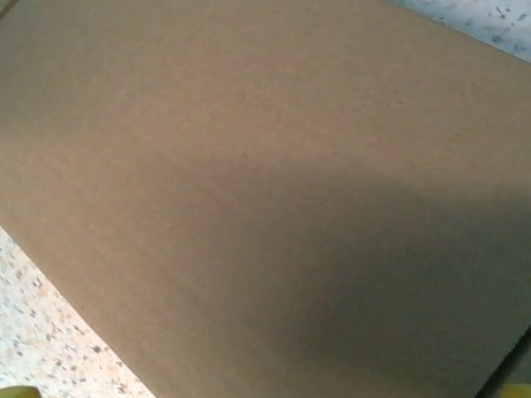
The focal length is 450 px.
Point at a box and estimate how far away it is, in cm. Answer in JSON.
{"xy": [273, 226], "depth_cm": 15.4}
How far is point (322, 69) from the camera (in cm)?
16.3
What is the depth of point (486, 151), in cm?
13.9
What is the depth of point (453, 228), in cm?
13.7
